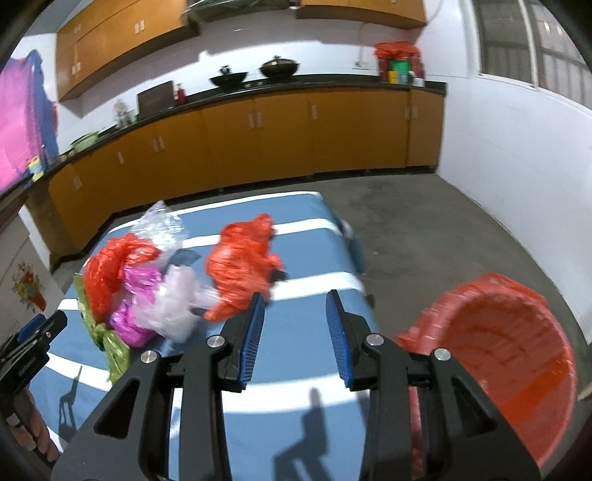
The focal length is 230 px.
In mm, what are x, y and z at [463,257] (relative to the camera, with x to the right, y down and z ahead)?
(851, 84, 924)

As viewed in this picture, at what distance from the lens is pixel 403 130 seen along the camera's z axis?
149.2 cm

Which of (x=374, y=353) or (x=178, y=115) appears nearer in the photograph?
(x=374, y=353)

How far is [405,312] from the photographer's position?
757mm

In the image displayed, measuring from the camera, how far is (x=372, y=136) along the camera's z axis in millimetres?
1522

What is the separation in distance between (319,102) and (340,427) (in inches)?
64.67

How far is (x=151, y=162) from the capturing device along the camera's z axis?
144.1cm

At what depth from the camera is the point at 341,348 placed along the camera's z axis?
79 millimetres

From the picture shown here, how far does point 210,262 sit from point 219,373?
194mm

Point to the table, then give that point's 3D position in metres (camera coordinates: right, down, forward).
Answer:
(289, 385), at (-0.006, 0.131, 0.177)

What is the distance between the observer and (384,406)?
0.046 metres

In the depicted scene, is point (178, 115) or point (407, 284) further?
point (178, 115)

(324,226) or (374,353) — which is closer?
(374,353)

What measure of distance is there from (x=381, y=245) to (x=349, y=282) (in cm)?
87.4

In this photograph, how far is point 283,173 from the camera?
1.651 meters

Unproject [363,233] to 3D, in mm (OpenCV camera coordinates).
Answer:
(355, -37, 1161)

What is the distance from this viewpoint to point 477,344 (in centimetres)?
25.5

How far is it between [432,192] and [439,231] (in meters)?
0.526
